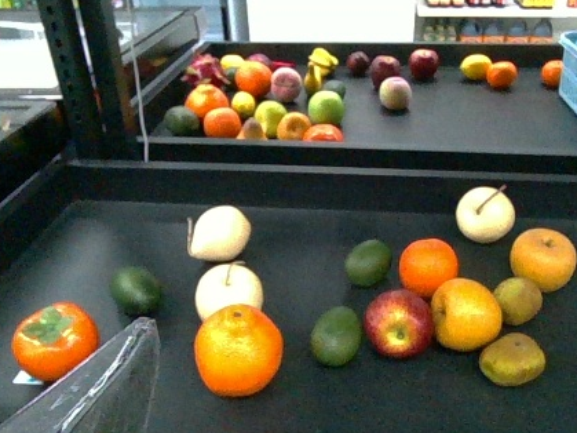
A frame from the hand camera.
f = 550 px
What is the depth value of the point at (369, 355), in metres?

0.66 metres

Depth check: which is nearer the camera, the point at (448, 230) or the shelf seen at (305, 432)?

The shelf seen at (305, 432)

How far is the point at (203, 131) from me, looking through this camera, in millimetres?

1289 millimetres

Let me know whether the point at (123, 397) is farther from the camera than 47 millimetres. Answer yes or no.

Yes

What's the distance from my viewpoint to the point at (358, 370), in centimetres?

64 centimetres

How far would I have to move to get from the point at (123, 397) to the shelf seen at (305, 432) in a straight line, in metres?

0.53 metres

